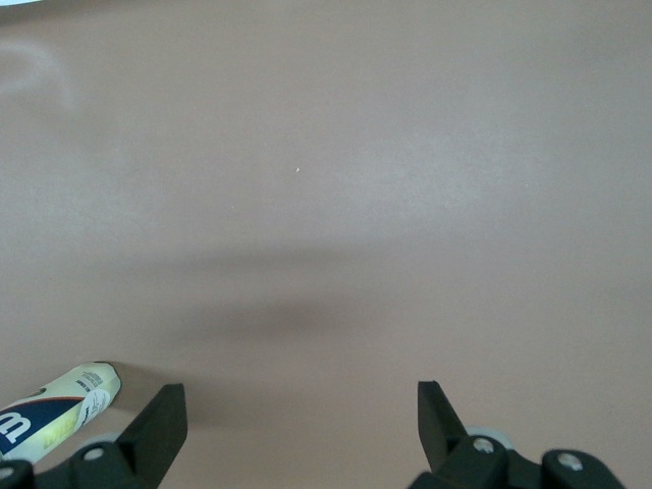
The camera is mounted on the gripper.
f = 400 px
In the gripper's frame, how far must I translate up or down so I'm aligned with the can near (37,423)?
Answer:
16.5 cm down.
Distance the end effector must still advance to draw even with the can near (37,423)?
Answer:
25.1 cm.
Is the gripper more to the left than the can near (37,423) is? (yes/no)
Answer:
No.
